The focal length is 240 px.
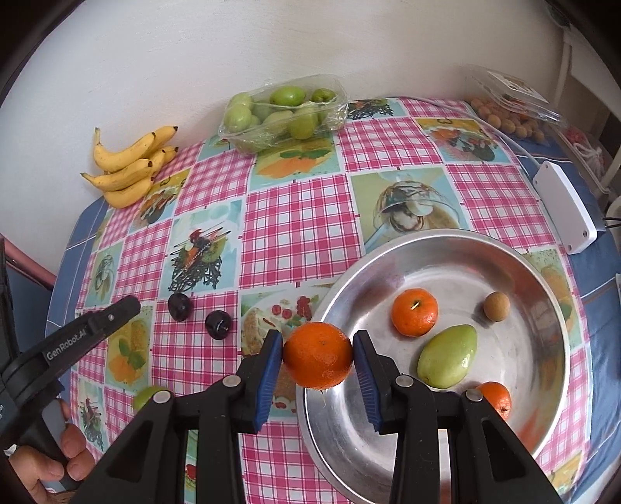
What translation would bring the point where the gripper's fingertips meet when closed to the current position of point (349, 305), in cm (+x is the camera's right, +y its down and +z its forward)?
(2.6, -1.2, 5.3)

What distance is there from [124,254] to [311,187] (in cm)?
32.2

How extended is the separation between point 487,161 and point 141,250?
0.508 meters

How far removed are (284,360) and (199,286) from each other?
0.168m

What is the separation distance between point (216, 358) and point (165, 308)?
0.099 m

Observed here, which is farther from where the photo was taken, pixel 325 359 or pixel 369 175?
pixel 369 175

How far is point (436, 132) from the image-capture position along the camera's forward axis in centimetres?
26.6

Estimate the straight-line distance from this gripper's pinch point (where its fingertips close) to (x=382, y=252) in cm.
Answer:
8.8

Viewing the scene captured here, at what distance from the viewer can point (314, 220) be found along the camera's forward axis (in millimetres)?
243

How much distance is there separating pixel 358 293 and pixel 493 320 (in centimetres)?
12.2

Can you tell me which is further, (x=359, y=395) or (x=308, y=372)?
(x=359, y=395)

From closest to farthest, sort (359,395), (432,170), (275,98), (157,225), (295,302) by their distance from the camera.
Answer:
(359,395) < (295,302) < (432,170) < (275,98) < (157,225)

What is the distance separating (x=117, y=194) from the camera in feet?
1.128

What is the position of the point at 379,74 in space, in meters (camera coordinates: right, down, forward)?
(0.109, -0.339, 0.289)

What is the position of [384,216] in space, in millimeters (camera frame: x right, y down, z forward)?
(70, -57, 228)

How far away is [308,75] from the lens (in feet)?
0.979

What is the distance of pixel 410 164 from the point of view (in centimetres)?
24.7

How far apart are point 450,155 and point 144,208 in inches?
19.30

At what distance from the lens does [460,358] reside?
0.135 metres

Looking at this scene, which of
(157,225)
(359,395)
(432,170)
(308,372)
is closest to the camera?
(308,372)

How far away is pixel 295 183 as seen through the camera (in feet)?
0.882

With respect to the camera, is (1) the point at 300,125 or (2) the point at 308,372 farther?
(1) the point at 300,125

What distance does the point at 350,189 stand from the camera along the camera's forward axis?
0.250 metres

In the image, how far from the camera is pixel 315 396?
0.512 feet

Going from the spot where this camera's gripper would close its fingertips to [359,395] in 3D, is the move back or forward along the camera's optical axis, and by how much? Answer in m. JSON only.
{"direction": "forward", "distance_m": 0.040}

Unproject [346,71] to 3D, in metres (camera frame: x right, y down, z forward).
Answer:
(0.053, -0.339, 0.290)

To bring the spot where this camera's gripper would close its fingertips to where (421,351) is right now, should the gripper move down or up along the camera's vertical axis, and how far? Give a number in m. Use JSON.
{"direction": "down", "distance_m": 0.027}
